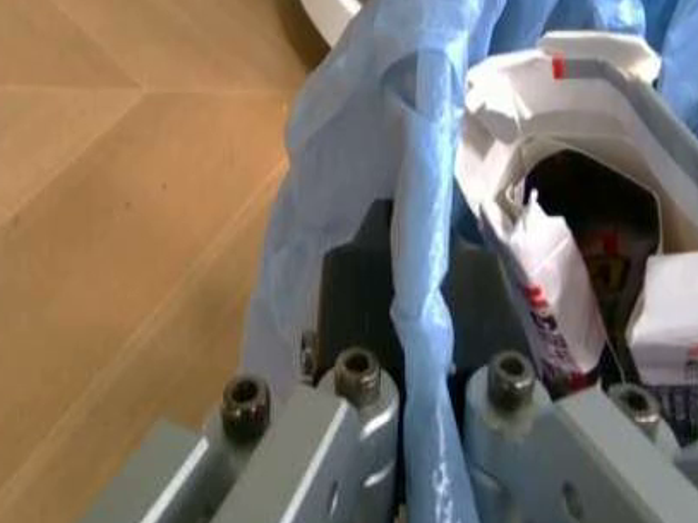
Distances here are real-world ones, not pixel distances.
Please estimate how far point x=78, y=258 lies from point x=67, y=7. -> 0.234 meters
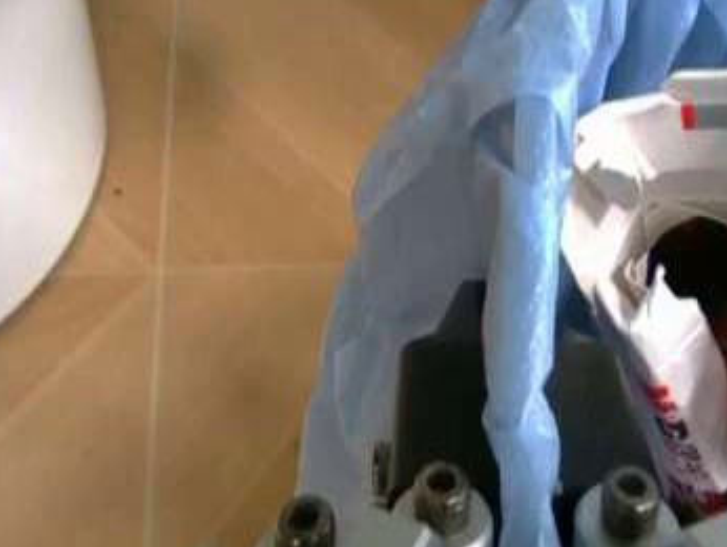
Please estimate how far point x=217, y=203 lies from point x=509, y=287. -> 0.482 meters
